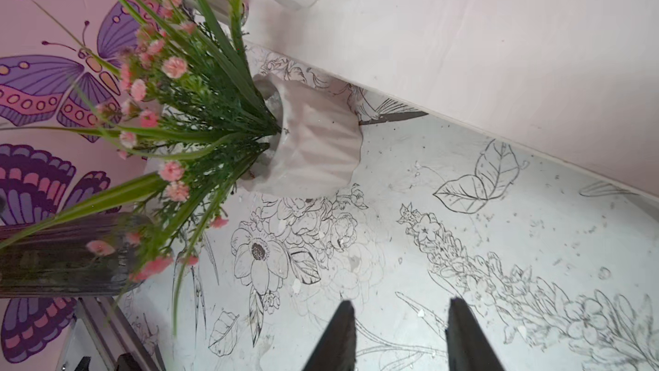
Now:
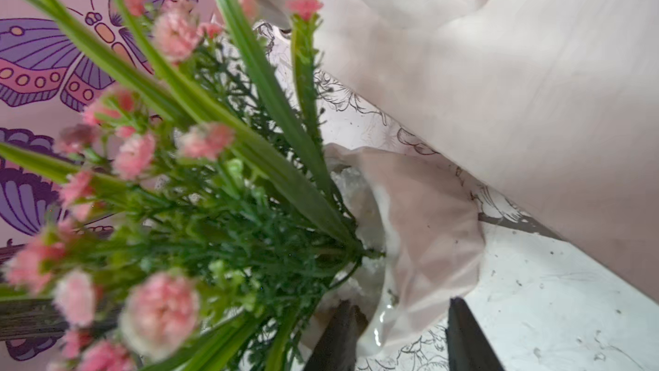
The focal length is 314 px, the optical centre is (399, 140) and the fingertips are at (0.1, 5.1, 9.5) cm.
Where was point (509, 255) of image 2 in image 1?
[375, 139]
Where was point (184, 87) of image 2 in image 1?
[175, 26]
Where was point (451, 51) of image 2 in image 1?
[318, 16]
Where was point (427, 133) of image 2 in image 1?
[307, 59]
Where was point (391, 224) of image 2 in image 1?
[286, 101]
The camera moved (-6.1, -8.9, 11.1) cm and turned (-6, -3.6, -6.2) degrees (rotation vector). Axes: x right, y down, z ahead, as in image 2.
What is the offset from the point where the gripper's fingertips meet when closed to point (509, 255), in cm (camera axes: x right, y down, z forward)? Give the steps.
Match in image 1: (375, 139)
Lens distortion: small
Corrected for the turn = (375, 139) rotated by (6, 3.6, 6.2) degrees = (397, 105)
Disparity in y = 105 - 255 = -150 px
Pixels from centre = 105 - 140 = -35 px
Depth = (focal length * move down - pixels from centre * move ahead) / disparity = (314 * (-8.9) - (-35) * 11.1) / (-150) = (-2794.6 - (-388.5)) / (-150) = -2406.1 / (-150) = 16.0 cm
Right of the camera: about 5.7 cm
Down from the camera: about 5.5 cm
Offset = (right, down, depth) - fingertips = (5.7, 5.5, 16.0) - (0.1, 5.1, 9.5) = (5.6, 0.4, 6.5) cm
Between the fingers? no
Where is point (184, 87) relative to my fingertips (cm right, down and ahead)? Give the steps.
Match in image 1: (175, 26)
Lens distortion: small, but non-square pixels can throw off triangulation
Estimated depth: about 8.1 cm
Right of the camera = (x - centre x) * depth / focal length = (184 - 399) * 8.1 / 314 = -5.5 cm
Down from the camera = (y - centre y) * depth / focal length = (87 - 140) * 8.1 / 314 = -1.4 cm
Offset = (right, down, depth) - fingertips = (-5.5, -1.4, 8.1) - (0.1, 5.1, 9.5) = (-5.6, -6.5, -1.4) cm
Between the fingers? no
